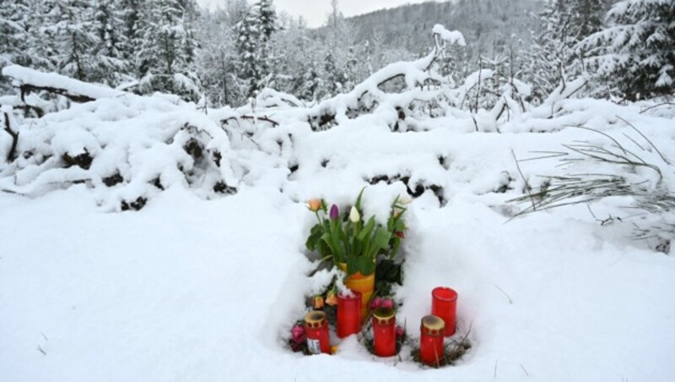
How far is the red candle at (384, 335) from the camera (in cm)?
151.7
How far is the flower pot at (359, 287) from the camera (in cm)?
174.5
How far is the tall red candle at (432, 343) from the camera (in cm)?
142.3
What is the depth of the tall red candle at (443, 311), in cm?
155.1
